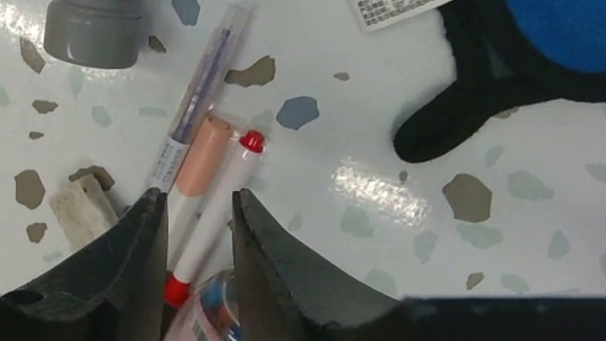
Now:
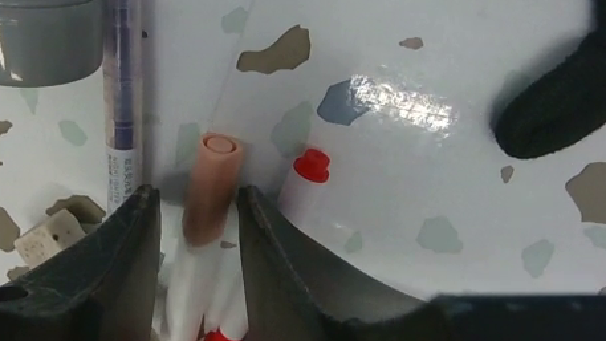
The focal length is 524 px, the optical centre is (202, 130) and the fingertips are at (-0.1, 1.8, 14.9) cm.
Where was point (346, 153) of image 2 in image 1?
[295, 150]
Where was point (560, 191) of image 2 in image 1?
[439, 194]
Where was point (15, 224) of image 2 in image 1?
[42, 186]
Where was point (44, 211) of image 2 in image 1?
[67, 177]
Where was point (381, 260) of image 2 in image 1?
[316, 239]
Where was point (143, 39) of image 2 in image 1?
[164, 53]
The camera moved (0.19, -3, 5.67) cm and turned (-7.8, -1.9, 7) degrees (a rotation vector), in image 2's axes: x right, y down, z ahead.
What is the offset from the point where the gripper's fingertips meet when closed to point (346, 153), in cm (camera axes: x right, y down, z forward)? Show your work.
In image 1: (295, 150)
Lens distortion: small
With the camera's turn undone = (295, 150) rotated by (7.8, 1.9, -7) degrees = (311, 66)
Parallax in y = 66 - 153 = -87 px
Pixels from centre = 66 - 130 = -64 px
Depth = (focal length * move down - pixels from centre * move ahead) / parallax = (524 * (-3) - (-64) * 5.67) / (-87) = (-1572 - (-362.88)) / (-87) = -1209.12 / (-87) = 13.9 cm
Right of the camera = (x - centre x) * depth / focal length = (346 - 202) * 13.9 / 524 = 3.8 cm
Down from the camera = (y - centre y) * depth / focal length = (153 - 130) * 13.9 / 524 = 0.6 cm
From the fingertips = (right, down, depth) - fingertips = (3.8, 0.6, 13.9) - (-0.1, 1.8, 14.9) = (3.9, -1.2, -1.0) cm
Is that point where the fingertips would close? maybe
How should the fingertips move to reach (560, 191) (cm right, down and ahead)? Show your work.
In image 1: (439, 194)
Lens distortion: small
With the camera's turn undone = (439, 194) rotated by (7.8, 1.9, -7) degrees = (461, 92)
Parallax in x = 461 - 560 = -99 px
Pixels from centre = 461 - 202 = 259 px
Depth = (focal length * move right - pixels from centre * move ahead) / parallax = (524 * 0.19 - 259 * 5.67) / (-99) = (99.56 - 1468.53) / (-99) = -1368.97 / (-99) = 13.8 cm
Right of the camera ≈ 9.6 cm
Down from the camera ≈ 1.6 cm
From the fingertips = (right, down, depth) - fingertips = (9.6, 1.6, 13.8) - (-0.1, 1.8, 14.9) = (9.7, -0.2, -1.1) cm
Is that point where the fingertips would close? no
